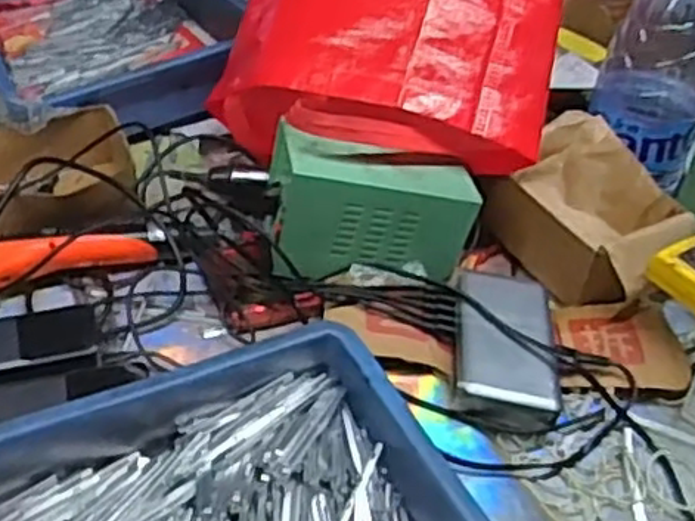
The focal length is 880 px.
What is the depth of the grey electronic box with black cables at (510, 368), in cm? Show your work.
Edge pixels: (509, 277), (506, 432)
Real size ≈ 12.0 cm
Size in the image = √((509 - 506)² + (432 - 277)²) = 155 px
Depth = focal length × real size / size in the image = 880 × 12.0 / 155 = 68.1 cm
